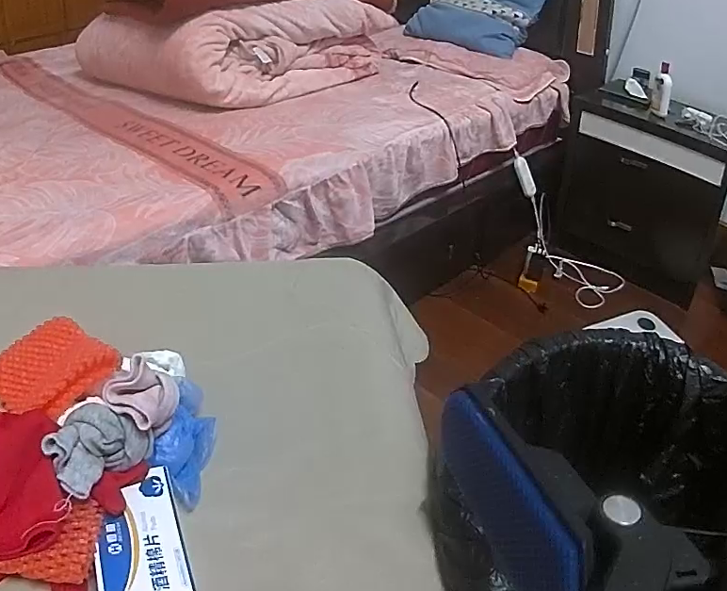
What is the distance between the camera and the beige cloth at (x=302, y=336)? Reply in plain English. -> From where the picture was taken, the beige cloth at (x=302, y=336) is about 0.525m away.
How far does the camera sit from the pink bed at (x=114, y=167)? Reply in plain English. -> In camera coordinates, the pink bed at (x=114, y=167) has a depth of 0.935m.
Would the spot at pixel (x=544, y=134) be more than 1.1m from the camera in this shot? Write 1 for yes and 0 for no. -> 1
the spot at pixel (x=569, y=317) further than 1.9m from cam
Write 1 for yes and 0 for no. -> 0
